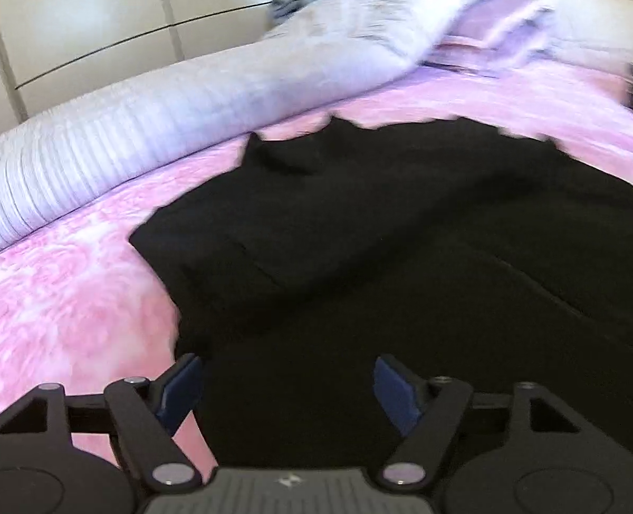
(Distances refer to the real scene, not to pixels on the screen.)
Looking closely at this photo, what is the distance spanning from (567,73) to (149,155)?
1.123 meters

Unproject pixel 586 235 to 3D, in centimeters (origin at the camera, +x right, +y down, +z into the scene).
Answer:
(27.1, -2.1, 31.6)

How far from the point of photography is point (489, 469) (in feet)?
0.184

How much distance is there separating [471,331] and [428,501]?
0.227 meters

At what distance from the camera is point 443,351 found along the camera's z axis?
0.814ft

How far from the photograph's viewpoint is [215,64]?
0.703 m

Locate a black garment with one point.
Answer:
[429, 236]

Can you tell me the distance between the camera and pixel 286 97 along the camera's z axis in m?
0.695

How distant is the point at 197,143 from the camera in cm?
63.4

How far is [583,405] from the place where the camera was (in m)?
0.190

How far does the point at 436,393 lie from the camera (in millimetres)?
93

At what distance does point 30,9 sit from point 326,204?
180.3 centimetres

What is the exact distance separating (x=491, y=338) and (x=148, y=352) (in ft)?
0.862

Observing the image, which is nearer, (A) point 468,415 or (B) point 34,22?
(A) point 468,415

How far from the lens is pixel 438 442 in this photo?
0.220 ft

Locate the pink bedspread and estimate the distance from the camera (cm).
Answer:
(33,310), 34.5 cm

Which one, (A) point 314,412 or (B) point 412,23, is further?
(B) point 412,23

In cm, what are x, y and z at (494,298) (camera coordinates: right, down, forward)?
(14.0, 3.2, 27.9)

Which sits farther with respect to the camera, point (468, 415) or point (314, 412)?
point (314, 412)
